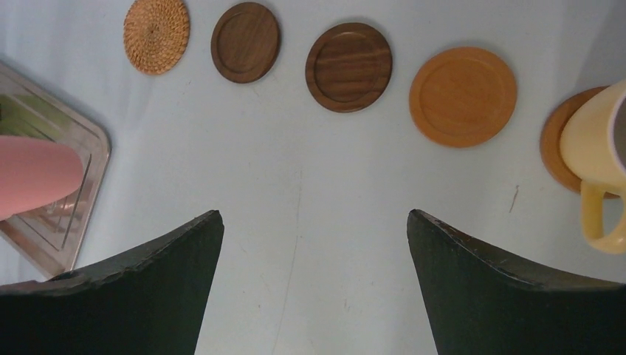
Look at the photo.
**Question:** What's the distance from my viewpoint to the bare orange coaster at (x=463, y=96)? Answer in a sentence.
**Answer:** The bare orange coaster at (x=463, y=96) appears at a camera distance of 11.3 inches.

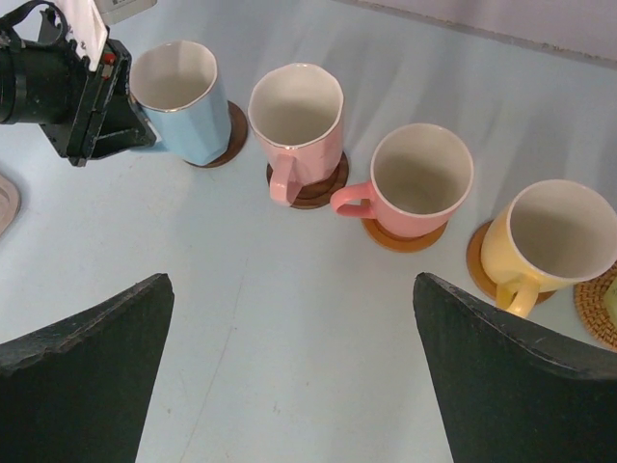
**Question:** What's the distance from my viewpoint to the woven coaster at (x=597, y=300)? Answer in a sentence.
**Answer:** The woven coaster at (x=597, y=300) appears at a camera distance of 15.4 inches.

